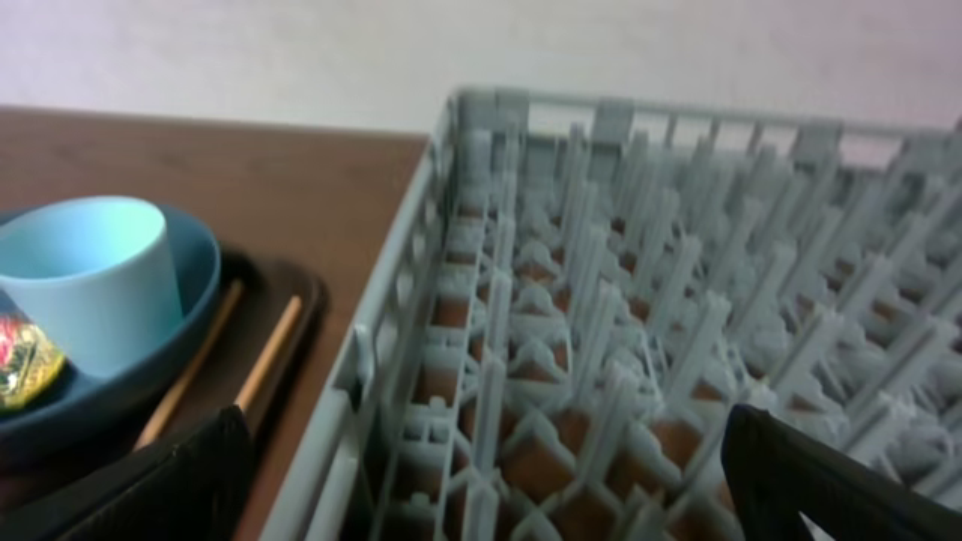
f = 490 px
Which way should the gripper drift, left or right, to steer clear of the light blue cup at (87, 278)?
Answer:
Right.
Does moving the light blue cup at (87, 278) to the image centre require increasing its x-coordinate?
Answer:
Yes.
